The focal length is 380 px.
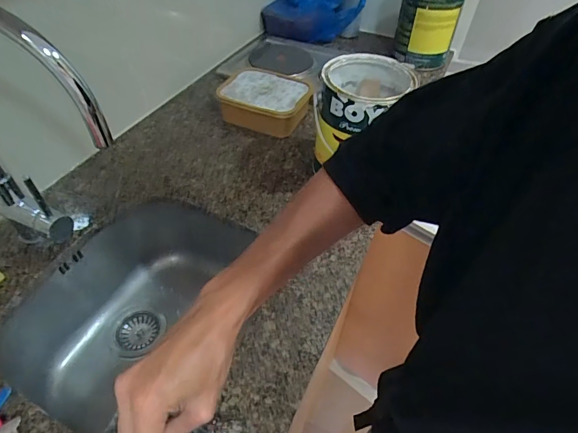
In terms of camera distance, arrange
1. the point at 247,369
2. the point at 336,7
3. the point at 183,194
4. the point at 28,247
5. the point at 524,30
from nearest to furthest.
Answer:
the point at 247,369 < the point at 28,247 < the point at 183,194 < the point at 336,7 < the point at 524,30

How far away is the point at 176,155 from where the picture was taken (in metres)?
0.774

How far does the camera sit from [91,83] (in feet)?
2.592

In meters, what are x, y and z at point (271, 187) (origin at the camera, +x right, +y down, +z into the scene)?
(-0.034, -0.056, 0.728)

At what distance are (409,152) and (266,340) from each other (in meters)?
0.331

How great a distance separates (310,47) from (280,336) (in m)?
0.851

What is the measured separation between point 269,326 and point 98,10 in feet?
2.257

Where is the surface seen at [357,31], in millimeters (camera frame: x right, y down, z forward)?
(208, -567, 1147)

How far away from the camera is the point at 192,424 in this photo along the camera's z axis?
301mm

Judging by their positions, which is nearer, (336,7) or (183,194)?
(183,194)

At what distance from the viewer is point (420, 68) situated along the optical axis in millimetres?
1039

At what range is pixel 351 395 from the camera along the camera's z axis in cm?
128.3

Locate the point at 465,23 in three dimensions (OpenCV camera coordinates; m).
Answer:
(0.478, -0.524, 1.017)

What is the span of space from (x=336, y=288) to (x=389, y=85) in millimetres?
389

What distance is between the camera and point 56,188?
68.5cm

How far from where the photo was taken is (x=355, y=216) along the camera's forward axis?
1.250ft

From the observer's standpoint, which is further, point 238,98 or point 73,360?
point 238,98

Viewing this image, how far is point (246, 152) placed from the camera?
0.786m

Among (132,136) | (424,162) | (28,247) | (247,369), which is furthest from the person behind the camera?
(132,136)

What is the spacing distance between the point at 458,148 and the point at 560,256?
0.380ft

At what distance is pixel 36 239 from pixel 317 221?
0.498 metres

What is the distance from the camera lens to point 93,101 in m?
0.395
